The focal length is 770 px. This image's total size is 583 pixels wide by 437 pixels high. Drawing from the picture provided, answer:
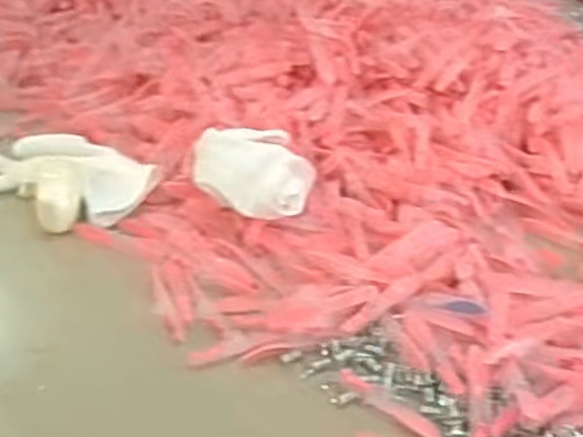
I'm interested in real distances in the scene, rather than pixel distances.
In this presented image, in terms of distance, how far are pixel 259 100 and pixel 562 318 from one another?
13.21 inches

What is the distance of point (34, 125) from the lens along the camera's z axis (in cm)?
75.9

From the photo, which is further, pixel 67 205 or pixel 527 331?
pixel 67 205

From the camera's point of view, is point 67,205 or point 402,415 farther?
point 67,205

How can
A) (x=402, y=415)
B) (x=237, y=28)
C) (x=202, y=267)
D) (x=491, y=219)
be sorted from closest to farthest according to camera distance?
1. (x=402, y=415)
2. (x=202, y=267)
3. (x=491, y=219)
4. (x=237, y=28)

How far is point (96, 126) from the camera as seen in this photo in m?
0.733

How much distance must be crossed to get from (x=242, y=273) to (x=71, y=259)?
132 mm

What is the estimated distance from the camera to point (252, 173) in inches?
23.68

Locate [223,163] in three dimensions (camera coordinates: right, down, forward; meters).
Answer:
(-0.053, -0.043, 0.606)

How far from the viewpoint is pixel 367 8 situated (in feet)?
2.608

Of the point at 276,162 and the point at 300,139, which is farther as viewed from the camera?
the point at 300,139

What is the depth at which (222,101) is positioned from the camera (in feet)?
2.299

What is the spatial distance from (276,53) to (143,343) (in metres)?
0.338

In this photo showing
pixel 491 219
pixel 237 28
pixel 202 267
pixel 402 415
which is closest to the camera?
pixel 402 415

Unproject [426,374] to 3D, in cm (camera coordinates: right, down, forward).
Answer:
(8.8, 10.3, 50.7)

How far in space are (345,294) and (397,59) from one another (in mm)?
301

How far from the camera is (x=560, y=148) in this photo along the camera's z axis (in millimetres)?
705

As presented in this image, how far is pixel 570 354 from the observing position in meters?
0.499

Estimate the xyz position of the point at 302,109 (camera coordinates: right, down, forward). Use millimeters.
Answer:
(10, -100, 703)

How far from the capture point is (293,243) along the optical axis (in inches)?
24.15

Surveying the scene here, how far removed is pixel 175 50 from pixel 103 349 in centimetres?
35.8

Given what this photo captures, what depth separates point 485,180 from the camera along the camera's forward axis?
68.6cm

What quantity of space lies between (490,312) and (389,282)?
7.7 cm
